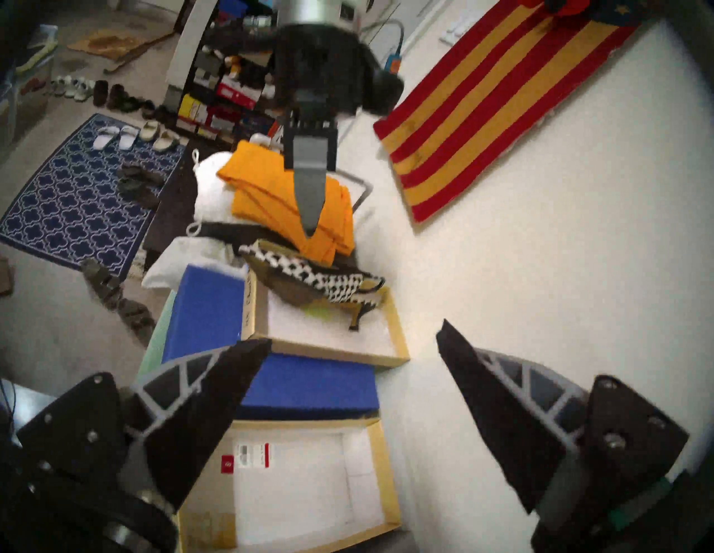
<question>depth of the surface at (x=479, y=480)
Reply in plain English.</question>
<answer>311 mm.</answer>
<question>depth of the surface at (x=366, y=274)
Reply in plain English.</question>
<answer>454 mm.</answer>
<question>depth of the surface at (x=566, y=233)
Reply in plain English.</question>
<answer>311 mm.</answer>
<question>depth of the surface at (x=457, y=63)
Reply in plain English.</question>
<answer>513 mm.</answer>
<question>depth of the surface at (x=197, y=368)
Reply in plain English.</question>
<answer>79 mm.</answer>
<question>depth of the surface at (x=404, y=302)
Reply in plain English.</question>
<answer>507 mm.</answer>
